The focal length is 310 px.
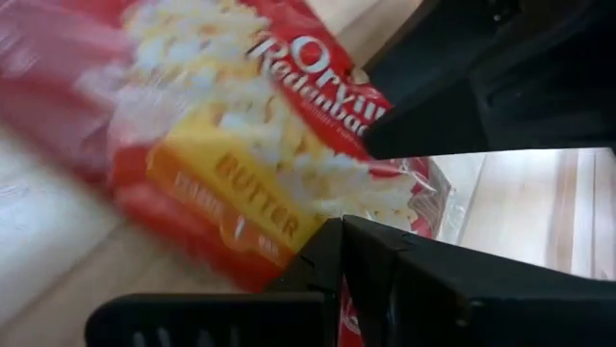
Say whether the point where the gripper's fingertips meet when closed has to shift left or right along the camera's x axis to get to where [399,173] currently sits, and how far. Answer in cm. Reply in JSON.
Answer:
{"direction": "right", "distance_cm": 2.5}

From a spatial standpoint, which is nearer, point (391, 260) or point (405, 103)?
point (391, 260)

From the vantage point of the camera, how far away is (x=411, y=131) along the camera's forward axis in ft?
0.353

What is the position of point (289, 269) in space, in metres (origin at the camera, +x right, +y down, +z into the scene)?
(-0.005, 0.020, 0.067)

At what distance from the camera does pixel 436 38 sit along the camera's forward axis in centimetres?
13.0

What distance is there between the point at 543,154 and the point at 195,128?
247 millimetres

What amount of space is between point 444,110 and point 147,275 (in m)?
0.102

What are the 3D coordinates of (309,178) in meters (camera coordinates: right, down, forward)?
(0.000, 0.001, 0.107)

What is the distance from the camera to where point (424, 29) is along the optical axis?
0.129m

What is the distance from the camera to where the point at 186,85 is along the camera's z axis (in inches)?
3.63

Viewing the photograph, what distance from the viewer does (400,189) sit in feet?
0.406

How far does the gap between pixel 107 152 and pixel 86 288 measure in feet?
0.114

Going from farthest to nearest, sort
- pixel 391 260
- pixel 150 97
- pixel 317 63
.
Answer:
1. pixel 317 63
2. pixel 150 97
3. pixel 391 260

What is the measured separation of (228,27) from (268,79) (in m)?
0.021

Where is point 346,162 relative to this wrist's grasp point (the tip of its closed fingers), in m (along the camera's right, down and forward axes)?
(0.003, -0.024, 0.003)

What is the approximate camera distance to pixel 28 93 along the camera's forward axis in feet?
0.245

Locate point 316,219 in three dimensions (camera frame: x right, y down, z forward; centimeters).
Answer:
(0.2, 1.5, 10.8)

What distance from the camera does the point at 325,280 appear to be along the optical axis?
0.061 meters

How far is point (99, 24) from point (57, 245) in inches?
2.30

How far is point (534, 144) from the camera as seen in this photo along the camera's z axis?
10.0 cm

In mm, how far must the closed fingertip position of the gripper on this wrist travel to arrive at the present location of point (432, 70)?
82

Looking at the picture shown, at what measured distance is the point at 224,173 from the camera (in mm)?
93

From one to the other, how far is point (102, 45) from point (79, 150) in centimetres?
2.9

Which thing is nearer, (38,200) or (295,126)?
(38,200)

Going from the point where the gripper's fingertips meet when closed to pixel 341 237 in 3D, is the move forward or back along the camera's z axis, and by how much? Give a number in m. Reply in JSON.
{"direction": "back", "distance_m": 0.024}

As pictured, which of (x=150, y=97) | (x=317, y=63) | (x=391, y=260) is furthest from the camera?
(x=317, y=63)

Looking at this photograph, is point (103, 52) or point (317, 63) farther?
point (317, 63)
